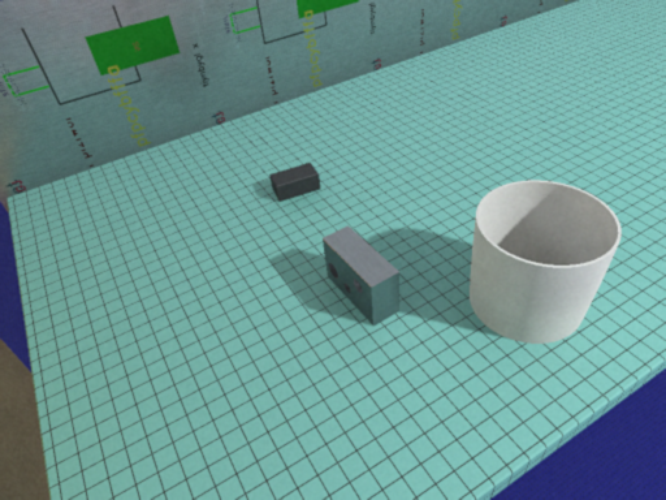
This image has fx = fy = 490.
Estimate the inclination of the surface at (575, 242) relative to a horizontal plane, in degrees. 88
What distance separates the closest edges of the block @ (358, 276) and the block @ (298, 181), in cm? 16.8
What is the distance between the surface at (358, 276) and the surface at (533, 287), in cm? 17.2
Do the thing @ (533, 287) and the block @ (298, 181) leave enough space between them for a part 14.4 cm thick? Yep
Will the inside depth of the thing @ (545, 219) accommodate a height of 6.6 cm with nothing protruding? Yep
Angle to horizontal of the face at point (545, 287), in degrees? 88
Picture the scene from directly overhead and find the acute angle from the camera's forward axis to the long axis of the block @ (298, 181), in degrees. 73
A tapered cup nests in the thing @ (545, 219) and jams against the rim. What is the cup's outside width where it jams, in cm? 12.6
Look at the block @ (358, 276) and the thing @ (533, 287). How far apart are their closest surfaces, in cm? 7.8
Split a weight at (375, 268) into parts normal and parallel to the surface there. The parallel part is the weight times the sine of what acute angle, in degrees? 0
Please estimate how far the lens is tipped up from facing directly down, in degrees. 47
